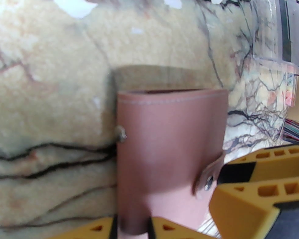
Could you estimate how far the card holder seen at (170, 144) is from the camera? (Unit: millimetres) That's 83 mm.
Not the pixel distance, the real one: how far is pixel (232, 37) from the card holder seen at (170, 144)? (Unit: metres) About 0.115 m.
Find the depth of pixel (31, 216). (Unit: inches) Looks like 2.6 in.
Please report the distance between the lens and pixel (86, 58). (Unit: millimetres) Approximately 71 mm.
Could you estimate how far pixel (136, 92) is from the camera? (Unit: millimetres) I'd estimate 89 mm.
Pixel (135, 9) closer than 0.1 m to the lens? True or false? true
